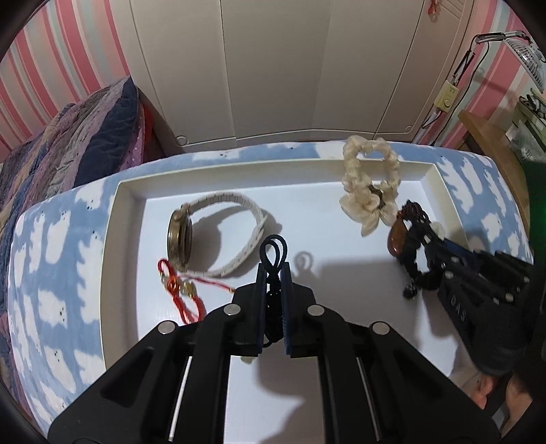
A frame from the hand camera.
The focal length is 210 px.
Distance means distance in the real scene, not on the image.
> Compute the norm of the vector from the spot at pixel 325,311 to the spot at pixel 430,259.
13.7 cm
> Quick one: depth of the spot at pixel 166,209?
17.9 cm
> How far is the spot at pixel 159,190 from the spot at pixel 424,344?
29.1 cm
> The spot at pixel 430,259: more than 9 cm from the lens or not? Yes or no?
yes
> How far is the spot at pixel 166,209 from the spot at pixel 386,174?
21.0 cm
